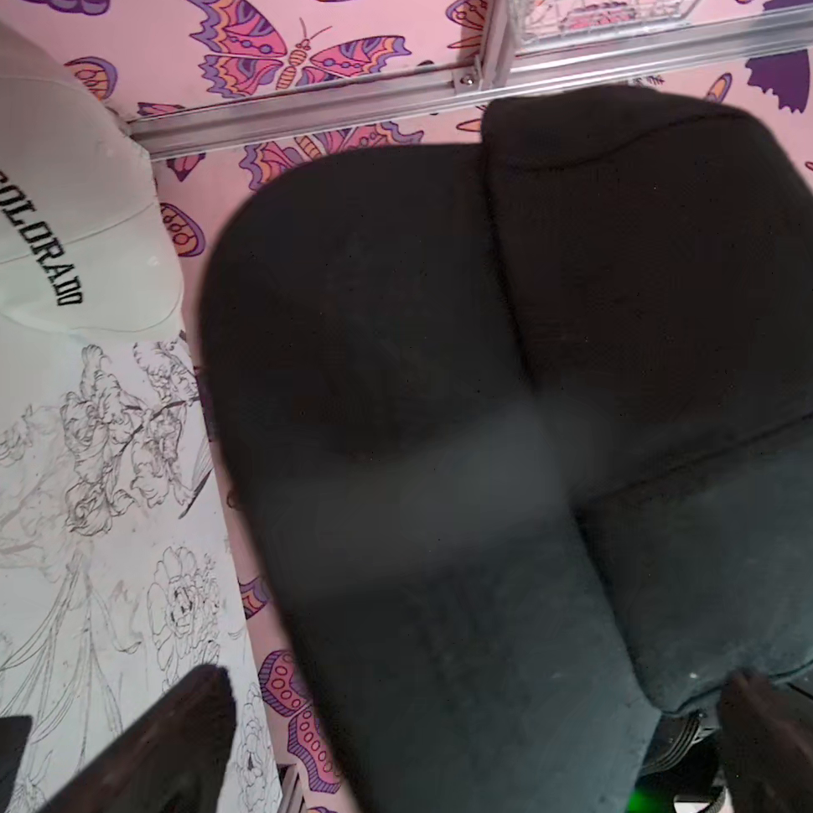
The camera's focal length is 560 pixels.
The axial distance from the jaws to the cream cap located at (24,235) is 0.24 metres.
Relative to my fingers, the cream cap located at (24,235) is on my left.
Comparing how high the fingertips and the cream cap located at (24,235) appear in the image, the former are lower.
